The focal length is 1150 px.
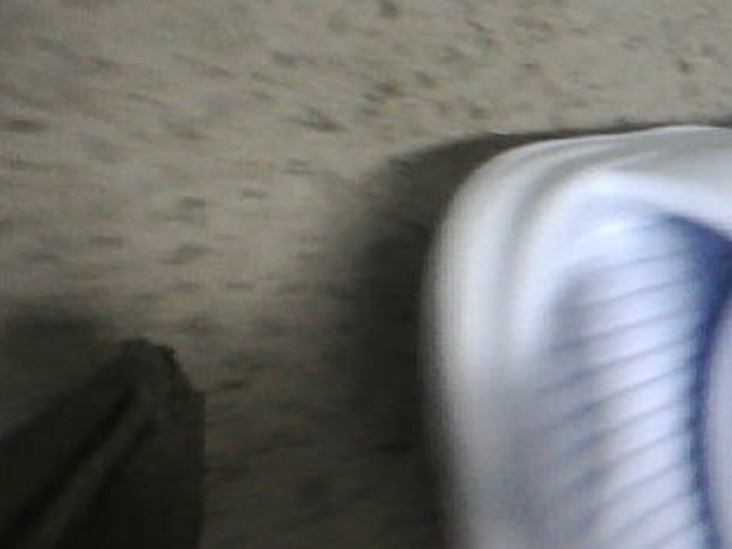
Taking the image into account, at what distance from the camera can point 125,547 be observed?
10.1cm

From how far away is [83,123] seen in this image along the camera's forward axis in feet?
0.456

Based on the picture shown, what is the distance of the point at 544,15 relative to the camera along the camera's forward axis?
0.176 m

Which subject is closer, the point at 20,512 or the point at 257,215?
the point at 20,512

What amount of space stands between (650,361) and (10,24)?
0.289 feet

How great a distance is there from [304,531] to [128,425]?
55mm

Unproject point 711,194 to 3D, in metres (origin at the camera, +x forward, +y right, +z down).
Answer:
(0.141, 0.043, -0.010)

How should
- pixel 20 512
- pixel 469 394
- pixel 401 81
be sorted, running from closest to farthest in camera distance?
pixel 20 512
pixel 469 394
pixel 401 81

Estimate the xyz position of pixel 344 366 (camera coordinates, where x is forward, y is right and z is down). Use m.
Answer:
(0.155, -0.003, 0.012)

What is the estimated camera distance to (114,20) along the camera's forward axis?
142 millimetres

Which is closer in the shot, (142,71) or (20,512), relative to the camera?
(20,512)

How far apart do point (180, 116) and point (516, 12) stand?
5.8cm

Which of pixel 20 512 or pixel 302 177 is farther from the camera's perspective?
pixel 302 177

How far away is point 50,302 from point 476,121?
6.5 cm

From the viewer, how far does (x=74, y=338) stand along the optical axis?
0.137 metres

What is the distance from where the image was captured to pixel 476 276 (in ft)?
0.456

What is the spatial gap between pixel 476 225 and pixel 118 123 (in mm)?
44

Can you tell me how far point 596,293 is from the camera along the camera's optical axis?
0.476 feet

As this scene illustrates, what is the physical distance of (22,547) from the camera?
84mm

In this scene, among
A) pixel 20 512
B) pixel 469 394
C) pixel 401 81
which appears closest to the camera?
pixel 20 512

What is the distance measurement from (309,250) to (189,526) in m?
0.044

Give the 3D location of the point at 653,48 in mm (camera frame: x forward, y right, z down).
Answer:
(189, 48, -38)

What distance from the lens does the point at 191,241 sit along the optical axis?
0.145m
